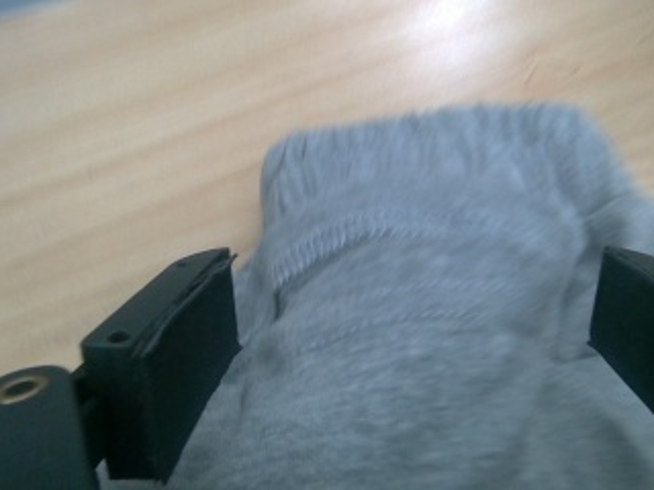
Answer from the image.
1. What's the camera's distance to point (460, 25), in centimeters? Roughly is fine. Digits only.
23
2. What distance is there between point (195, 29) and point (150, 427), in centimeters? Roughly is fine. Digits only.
24
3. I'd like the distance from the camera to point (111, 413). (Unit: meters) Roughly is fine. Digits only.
0.07
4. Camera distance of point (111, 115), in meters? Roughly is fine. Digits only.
0.22
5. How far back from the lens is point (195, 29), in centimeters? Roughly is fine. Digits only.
25
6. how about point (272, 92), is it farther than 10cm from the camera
yes
